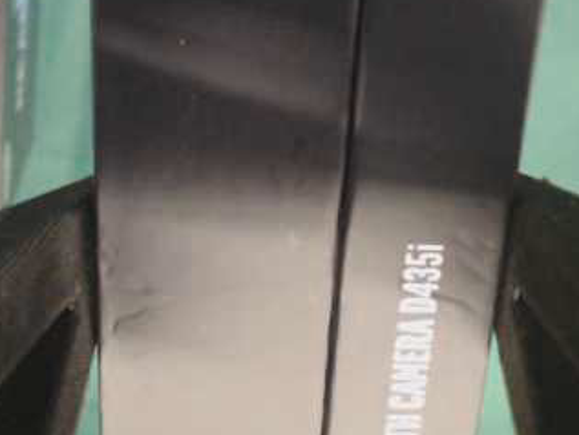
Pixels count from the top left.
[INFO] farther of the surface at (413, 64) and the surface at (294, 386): The surface at (294, 386)
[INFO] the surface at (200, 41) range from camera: 129 millimetres
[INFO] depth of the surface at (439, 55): 131 millimetres
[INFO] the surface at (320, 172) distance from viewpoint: 137 millimetres
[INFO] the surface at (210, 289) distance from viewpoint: 145 millimetres
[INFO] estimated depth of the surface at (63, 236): 131 millimetres
